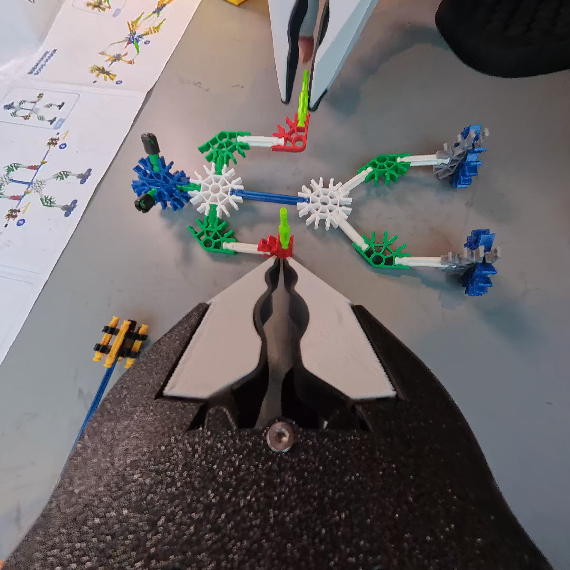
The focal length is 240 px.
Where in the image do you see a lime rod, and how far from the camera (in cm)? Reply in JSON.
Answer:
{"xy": [284, 228], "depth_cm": 14.3}

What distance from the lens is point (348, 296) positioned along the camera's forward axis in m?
0.156

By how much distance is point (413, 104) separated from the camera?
0.205 m

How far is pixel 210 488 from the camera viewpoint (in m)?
0.045

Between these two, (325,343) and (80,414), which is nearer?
(325,343)

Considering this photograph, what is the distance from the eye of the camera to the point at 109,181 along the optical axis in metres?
0.194

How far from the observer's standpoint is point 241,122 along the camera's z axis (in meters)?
0.209

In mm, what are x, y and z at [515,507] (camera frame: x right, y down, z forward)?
(113, 109, 118)

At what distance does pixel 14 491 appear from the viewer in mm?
130

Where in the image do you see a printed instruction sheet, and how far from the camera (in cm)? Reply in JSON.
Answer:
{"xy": [46, 139], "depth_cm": 21.2}

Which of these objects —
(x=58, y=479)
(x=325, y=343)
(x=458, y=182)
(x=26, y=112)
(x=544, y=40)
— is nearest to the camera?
(x=325, y=343)

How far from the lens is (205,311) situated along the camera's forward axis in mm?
93

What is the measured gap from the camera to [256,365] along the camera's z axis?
72 mm

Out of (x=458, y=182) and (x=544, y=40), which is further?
(x=544, y=40)

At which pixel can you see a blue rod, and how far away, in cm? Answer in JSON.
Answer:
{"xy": [267, 197], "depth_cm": 16.6}

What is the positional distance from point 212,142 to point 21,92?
0.230 meters

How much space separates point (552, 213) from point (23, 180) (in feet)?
1.332

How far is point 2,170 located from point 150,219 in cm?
14.6

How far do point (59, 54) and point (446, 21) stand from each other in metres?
0.386

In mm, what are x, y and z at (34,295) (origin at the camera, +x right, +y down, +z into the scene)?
(-173, 7, 165)
